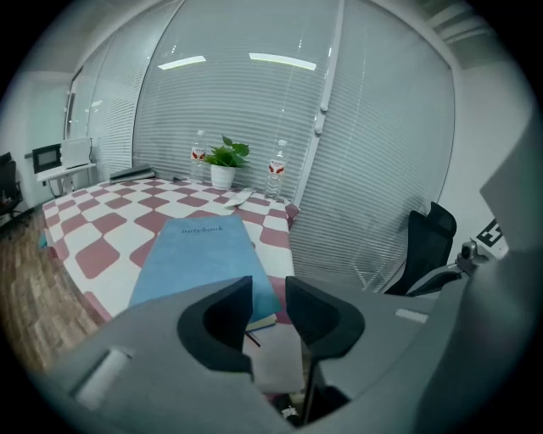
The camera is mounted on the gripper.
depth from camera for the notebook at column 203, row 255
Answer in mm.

Depth: 160 mm.

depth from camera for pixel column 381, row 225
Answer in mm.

Depth: 652 mm.

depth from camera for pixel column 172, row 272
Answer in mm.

Depth: 122 mm.

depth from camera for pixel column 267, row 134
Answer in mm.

Depth: 518 mm.

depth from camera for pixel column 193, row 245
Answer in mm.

Depth: 172 mm.

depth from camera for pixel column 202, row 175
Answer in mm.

Depth: 531 mm.

